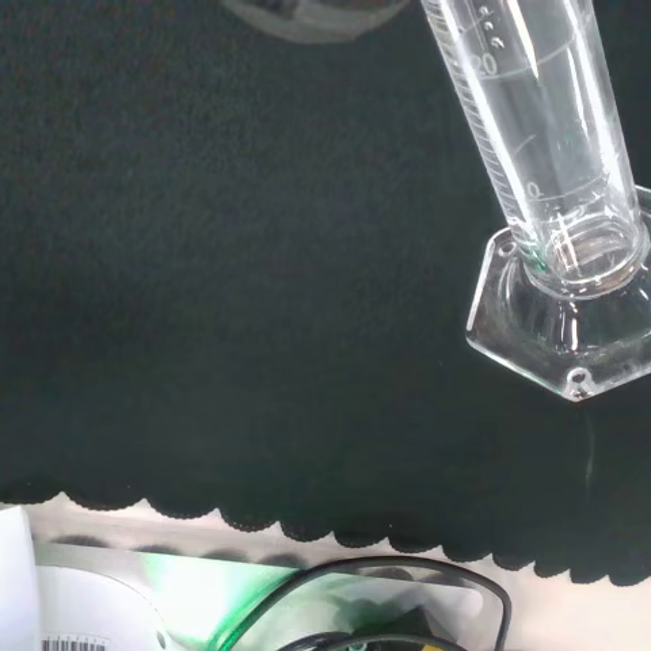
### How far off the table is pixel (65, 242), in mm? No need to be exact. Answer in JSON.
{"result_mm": 0}

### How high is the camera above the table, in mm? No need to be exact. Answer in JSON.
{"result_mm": 290}

